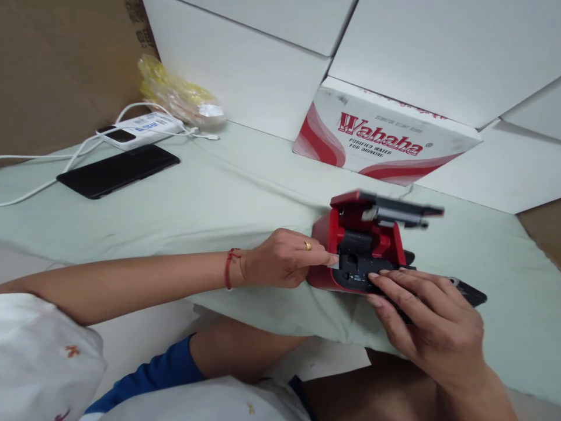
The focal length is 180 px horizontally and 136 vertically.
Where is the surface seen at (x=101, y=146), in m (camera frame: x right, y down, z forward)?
(-0.336, -0.160, 0.369)

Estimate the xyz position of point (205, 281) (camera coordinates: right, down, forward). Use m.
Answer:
(-0.087, 0.109, 0.220)

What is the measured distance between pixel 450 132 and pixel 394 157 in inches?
4.04

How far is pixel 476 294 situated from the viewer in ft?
0.997

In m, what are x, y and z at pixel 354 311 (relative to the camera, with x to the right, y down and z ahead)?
(0.113, 0.201, 0.273)

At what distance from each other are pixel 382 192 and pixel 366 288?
1.175 feet

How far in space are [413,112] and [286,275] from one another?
44.1 centimetres

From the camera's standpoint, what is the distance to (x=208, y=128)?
0.450 m

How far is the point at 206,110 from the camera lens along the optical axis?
38.4cm

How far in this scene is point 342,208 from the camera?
280mm

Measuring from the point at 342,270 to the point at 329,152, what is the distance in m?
0.367

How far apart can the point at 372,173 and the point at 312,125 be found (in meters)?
0.223

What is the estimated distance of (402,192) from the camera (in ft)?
1.570

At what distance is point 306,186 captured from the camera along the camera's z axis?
0.422m

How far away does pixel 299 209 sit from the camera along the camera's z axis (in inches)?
14.20

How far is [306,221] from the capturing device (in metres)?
0.351

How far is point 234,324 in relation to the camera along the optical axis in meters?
0.317
